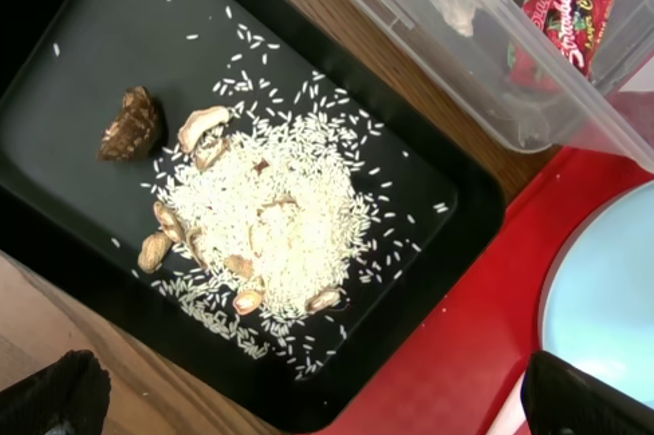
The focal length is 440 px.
what's the forward distance to the pale blue plate at pixel (643, 305) from the fingertips along the approach axis
Answer:
16.4 centimeters
Which way must you shift to be aligned with the pale blue plate at pixel (643, 305): left or right?
Answer:
right
